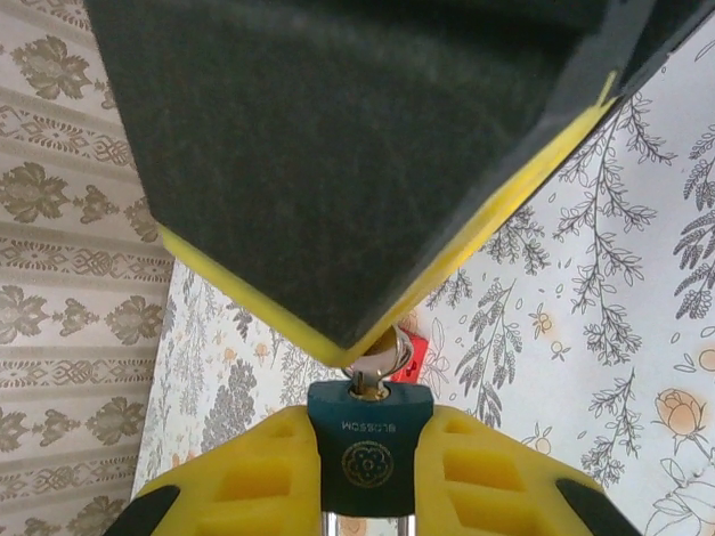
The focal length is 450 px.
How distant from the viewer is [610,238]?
0.721 ft

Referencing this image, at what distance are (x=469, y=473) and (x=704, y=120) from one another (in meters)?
0.213

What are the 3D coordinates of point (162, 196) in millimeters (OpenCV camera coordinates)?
(-26, -9, 58)

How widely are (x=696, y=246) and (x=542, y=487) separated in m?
0.186

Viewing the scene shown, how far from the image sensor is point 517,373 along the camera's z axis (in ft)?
0.803

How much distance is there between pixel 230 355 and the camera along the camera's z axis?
1.496ft

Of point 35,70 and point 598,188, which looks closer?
point 598,188

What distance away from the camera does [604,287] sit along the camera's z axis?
0.219 metres

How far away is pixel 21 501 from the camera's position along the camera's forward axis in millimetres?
543

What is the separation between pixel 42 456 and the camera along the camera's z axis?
1.807ft

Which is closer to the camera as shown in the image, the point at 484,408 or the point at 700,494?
the point at 700,494

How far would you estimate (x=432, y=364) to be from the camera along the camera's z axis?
0.284 meters

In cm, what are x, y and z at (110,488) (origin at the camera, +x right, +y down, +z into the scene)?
(-34.5, 30.8, 61.3)

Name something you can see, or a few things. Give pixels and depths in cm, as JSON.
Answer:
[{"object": "metal key", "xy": [375, 378], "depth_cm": 8.3}, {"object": "small dark teal padlock", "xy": [367, 440], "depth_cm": 8.2}]

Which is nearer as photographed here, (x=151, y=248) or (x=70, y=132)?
(x=70, y=132)

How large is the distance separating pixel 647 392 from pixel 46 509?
2.263 feet

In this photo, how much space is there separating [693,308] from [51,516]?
2.385 feet

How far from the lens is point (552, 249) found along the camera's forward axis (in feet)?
0.785
